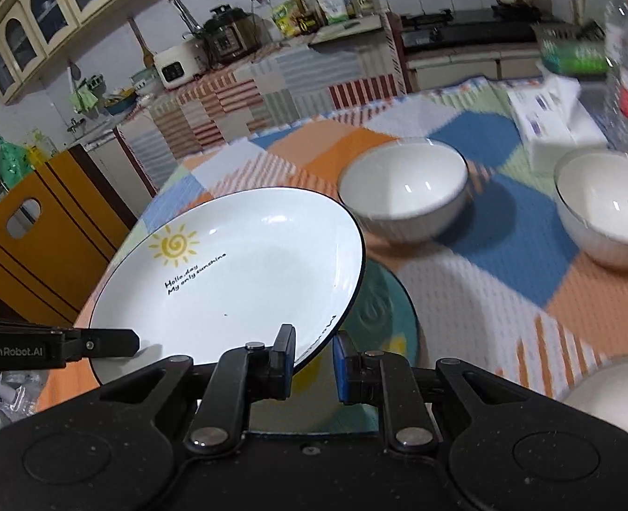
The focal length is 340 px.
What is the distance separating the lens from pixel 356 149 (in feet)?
1.53

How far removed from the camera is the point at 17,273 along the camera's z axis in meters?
0.48

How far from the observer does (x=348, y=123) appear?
53.5 cm

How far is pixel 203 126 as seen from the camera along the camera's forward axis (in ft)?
4.59

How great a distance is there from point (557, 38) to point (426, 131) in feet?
0.84

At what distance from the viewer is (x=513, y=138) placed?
36.8 cm

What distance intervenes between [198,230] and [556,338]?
280 mm

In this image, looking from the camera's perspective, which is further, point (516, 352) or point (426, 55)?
point (426, 55)

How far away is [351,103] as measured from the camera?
1.25 metres

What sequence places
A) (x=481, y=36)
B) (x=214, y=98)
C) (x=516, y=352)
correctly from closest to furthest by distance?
(x=516, y=352)
(x=481, y=36)
(x=214, y=98)

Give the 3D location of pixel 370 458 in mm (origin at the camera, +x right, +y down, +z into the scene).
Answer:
(10, 35, 53)

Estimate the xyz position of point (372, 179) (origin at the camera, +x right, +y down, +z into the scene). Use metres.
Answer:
(0.058, -0.075, 0.337)

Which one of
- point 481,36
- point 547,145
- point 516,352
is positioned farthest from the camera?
point 481,36

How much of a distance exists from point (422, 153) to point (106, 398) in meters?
0.33

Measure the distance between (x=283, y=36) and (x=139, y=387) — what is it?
1.74 metres

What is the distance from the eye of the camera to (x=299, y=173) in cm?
47.7

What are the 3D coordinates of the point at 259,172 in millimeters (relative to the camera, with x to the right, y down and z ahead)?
(-84, -127, 521)

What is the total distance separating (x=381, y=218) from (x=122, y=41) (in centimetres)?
204.6

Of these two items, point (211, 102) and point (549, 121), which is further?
point (211, 102)

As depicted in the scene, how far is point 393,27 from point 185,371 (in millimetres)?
1300

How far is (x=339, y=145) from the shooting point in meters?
0.49

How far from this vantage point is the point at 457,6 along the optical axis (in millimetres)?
1203
